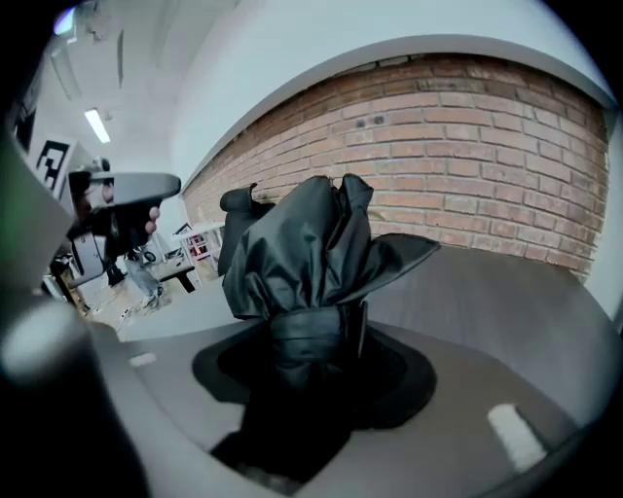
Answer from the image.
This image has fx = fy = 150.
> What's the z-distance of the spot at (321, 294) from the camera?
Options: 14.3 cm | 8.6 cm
8.6 cm
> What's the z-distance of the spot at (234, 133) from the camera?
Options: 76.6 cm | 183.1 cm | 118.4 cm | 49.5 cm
76.6 cm
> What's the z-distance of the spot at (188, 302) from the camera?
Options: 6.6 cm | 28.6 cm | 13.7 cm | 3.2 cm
28.6 cm
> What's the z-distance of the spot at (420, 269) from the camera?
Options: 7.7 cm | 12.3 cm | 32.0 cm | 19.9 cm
32.0 cm
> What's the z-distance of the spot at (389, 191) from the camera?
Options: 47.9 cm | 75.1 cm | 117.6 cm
47.9 cm
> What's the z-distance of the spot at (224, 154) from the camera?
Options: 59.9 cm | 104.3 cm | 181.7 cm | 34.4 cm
104.3 cm
